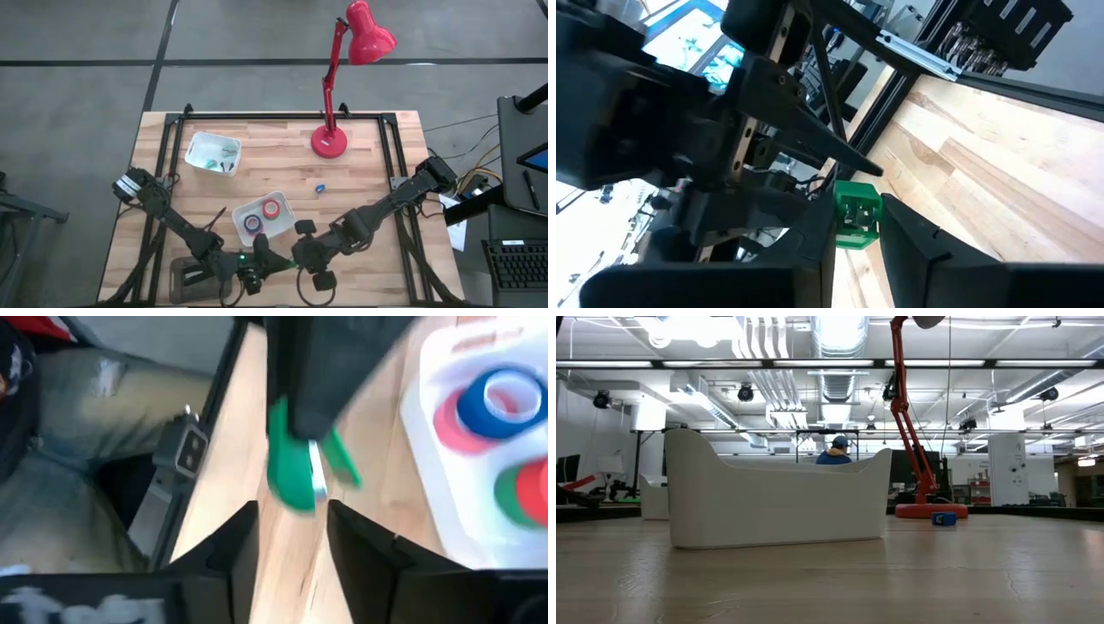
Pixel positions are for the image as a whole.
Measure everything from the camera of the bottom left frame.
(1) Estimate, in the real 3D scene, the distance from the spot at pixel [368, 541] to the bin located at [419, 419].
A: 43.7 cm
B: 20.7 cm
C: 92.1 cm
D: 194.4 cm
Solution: B
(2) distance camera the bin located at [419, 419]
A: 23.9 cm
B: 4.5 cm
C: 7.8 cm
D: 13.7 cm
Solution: A
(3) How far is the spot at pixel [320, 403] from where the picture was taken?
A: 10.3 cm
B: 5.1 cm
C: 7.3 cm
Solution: C
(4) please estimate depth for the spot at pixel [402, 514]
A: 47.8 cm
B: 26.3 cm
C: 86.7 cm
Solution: B
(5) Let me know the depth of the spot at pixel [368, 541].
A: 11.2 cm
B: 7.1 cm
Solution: B
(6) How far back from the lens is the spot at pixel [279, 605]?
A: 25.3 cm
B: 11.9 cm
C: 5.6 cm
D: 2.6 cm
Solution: A
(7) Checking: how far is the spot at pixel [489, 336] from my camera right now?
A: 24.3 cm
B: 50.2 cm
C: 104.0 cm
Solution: A
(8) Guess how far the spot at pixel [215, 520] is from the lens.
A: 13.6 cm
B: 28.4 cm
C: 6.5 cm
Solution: B
